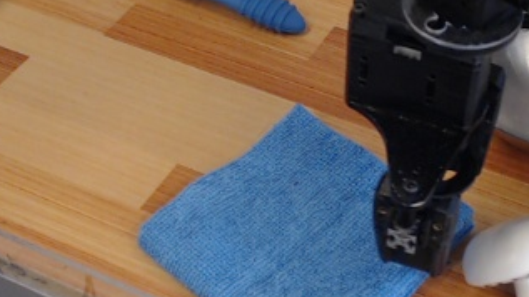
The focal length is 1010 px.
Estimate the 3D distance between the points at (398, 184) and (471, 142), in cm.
8.7
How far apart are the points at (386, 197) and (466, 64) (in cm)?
5.6
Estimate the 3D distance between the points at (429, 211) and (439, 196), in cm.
0.7
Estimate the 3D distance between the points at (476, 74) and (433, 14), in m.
0.025
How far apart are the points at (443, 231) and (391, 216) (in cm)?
1.9
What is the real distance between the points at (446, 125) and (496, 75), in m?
0.051
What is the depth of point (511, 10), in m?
0.332
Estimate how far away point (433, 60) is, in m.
0.339
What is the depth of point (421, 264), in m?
0.392
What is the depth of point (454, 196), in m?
0.357
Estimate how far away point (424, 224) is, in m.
0.359
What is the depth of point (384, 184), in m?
0.359
